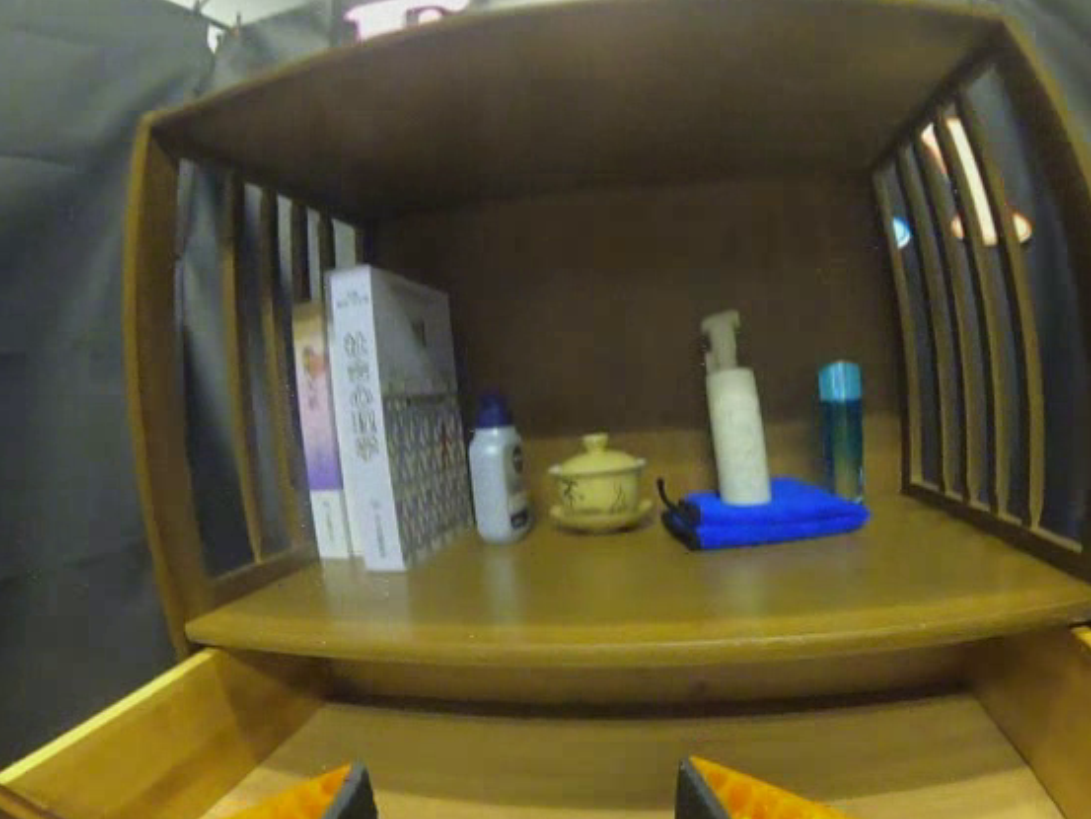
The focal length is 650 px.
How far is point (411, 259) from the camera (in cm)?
62.8
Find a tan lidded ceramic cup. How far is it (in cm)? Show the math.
Pixel: (598, 484)
Edges: (547, 482), (652, 482)
Span in the image = 652 - 547 = 105 px
Real span ≈ 8.4 cm
Depth = focal length · real span / span in the image = 650 · 8.4 / 105 = 52.0 cm
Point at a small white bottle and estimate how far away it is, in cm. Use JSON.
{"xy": [496, 470], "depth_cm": 50.3}
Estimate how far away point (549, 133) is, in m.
0.43
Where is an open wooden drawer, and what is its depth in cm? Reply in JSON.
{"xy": [502, 792], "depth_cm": 32.8}
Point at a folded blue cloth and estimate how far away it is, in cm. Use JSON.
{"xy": [766, 518], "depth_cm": 43.6}
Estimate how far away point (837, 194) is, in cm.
51.4
